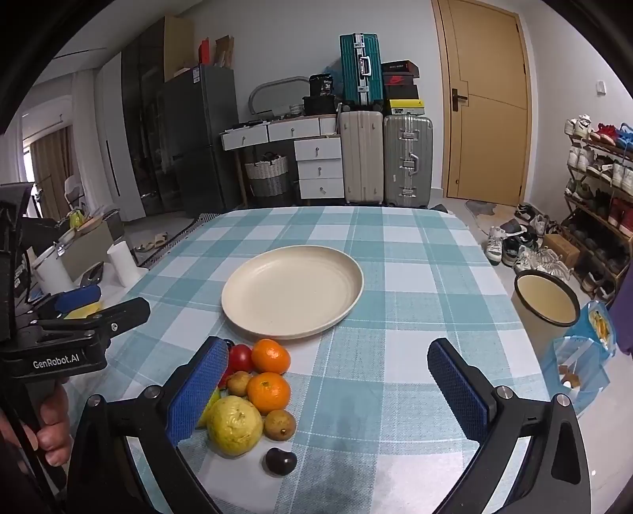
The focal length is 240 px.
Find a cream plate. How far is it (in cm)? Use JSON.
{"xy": [291, 291], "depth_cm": 34.7}
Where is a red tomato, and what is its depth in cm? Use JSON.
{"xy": [240, 361], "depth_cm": 22.8}
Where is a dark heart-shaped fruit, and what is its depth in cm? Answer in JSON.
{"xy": [280, 461], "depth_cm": 14.4}
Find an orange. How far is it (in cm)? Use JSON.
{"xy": [269, 356], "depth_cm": 21.9}
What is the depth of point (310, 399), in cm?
21.3
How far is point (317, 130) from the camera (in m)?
1.560
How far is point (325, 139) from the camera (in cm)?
158.1
